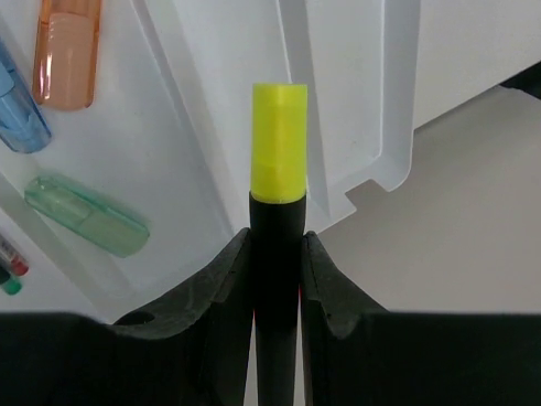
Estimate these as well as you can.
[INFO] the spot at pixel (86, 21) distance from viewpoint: 20 centimeters
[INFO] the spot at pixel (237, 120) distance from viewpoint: 29 centimeters
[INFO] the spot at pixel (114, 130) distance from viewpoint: 25 centimeters
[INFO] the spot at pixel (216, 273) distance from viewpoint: 10 centimeters
